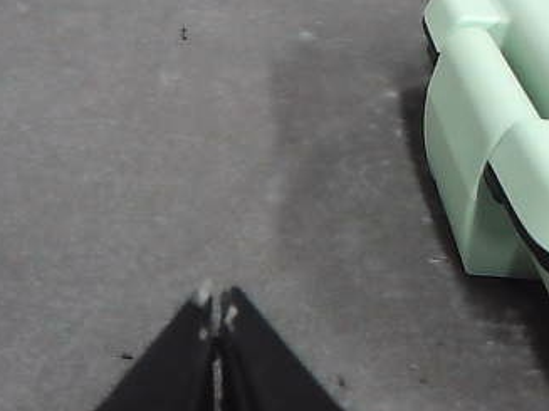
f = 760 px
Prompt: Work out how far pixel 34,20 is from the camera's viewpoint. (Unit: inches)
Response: 17.3

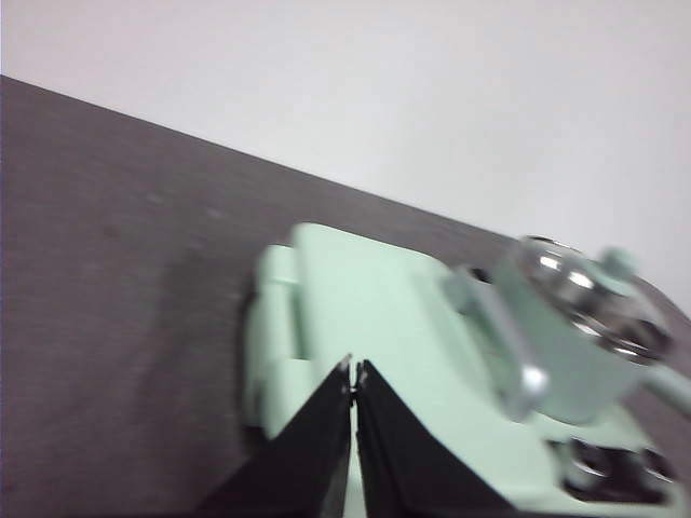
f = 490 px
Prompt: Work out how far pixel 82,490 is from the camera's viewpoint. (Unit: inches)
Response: 10.6

